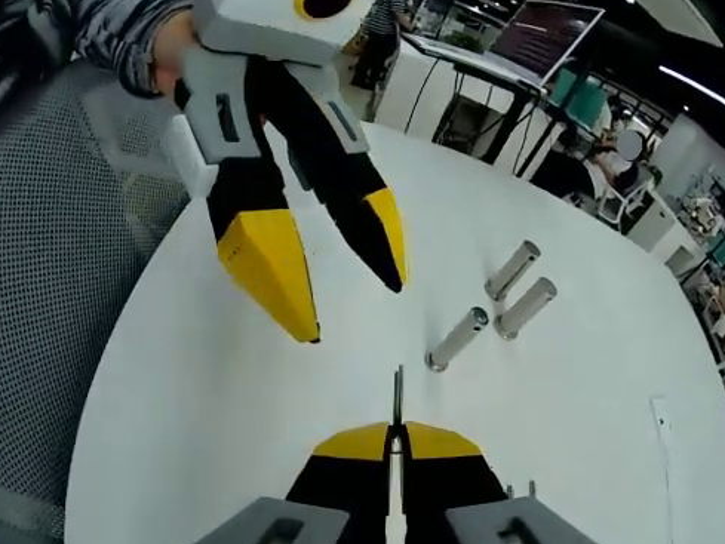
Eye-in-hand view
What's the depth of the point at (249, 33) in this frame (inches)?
about 3.8 in

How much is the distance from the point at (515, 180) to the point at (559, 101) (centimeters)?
about 135.9 cm

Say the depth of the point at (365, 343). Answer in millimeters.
about 219 mm

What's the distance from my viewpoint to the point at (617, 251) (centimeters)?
about 51.0 cm

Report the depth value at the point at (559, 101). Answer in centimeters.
about 130.5 cm

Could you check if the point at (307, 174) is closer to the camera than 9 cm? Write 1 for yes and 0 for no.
0

